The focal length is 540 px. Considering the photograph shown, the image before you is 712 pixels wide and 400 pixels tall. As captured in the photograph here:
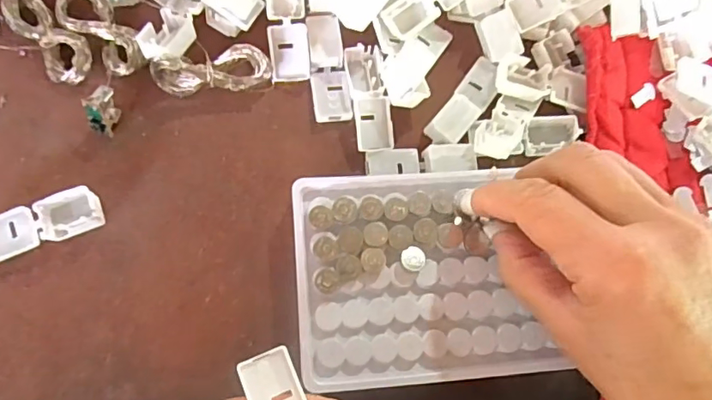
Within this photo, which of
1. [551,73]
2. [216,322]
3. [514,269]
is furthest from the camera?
[551,73]

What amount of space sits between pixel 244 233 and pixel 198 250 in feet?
0.075

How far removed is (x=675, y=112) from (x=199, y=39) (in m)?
0.256

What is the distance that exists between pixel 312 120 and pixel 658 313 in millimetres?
178

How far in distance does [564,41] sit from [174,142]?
0.212m

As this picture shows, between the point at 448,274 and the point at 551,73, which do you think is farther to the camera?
the point at 551,73

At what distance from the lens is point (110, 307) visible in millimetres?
248

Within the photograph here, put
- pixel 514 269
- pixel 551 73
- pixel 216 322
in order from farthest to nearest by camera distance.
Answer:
1. pixel 551 73
2. pixel 216 322
3. pixel 514 269

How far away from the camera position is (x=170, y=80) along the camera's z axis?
0.877 ft

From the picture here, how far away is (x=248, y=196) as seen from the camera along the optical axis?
10.58 inches

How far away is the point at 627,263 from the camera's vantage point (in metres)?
0.173

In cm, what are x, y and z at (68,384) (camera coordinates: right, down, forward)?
(-13.0, 8.3, 24.1)

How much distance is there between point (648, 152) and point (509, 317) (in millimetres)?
122

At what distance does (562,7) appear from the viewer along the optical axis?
0.941 ft

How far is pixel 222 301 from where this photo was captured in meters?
0.254

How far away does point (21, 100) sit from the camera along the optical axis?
0.269m

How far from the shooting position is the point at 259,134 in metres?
0.278

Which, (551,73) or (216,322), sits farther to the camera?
(551,73)

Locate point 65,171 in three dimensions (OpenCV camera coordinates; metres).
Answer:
(-0.142, -0.014, 0.262)

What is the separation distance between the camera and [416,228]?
24.7 cm

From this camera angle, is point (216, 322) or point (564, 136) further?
point (564, 136)

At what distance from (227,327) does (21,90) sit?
0.158m

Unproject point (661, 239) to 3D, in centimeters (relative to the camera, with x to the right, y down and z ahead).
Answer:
(10.0, 1.3, 17.7)
